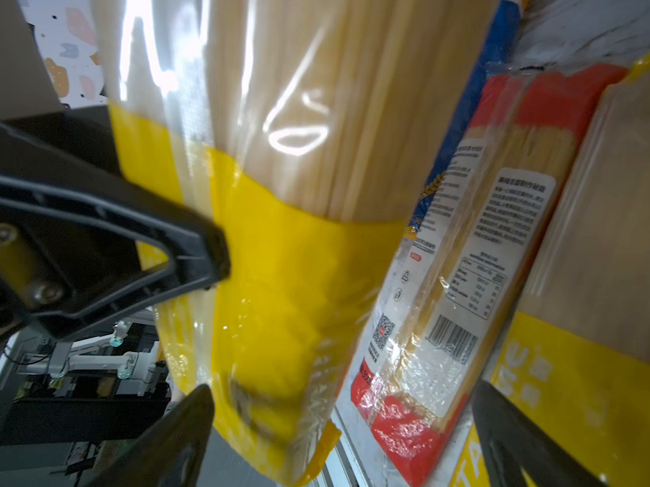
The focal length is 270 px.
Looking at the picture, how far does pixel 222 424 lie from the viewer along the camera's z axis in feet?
0.359

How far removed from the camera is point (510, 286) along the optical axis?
0.535 feet

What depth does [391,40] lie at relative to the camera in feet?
0.124

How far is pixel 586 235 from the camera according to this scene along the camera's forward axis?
12.8 centimetres

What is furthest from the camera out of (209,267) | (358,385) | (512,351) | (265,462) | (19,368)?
(19,368)

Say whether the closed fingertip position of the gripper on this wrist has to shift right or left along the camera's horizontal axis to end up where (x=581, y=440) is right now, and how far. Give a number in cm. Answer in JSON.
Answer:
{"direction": "right", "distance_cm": 9.4}

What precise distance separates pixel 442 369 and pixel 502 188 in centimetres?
12.1

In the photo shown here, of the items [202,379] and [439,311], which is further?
[439,311]

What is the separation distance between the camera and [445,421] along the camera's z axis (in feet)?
0.579

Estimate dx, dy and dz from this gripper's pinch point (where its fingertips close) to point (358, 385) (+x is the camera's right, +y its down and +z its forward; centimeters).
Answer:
(2.4, 6.3, 13.6)

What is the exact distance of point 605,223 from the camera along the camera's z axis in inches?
4.84

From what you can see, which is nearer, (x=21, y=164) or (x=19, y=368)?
(x=21, y=164)

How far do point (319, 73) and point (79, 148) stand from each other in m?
0.109

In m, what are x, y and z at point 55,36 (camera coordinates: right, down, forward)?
(-0.472, -0.342, 0.511)

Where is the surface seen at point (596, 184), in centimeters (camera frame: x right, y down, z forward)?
(14.2, -2.9, 13.3)

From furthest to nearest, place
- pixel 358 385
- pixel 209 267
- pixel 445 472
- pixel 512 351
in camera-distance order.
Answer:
pixel 358 385
pixel 445 472
pixel 512 351
pixel 209 267

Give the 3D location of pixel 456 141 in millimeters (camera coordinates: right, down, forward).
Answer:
(115, -83, 229)

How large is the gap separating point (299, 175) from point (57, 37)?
73.7 cm

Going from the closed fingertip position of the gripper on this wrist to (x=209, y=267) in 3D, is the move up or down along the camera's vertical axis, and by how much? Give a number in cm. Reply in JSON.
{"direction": "up", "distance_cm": 4.4}

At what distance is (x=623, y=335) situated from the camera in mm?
100

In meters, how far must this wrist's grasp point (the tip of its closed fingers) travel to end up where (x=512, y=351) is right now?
0.110

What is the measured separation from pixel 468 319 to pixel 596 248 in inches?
3.05

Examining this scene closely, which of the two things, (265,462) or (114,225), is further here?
(265,462)

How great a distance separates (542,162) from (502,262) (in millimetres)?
64

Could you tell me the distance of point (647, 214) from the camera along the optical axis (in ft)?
0.356

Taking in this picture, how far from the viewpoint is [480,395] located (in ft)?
0.281
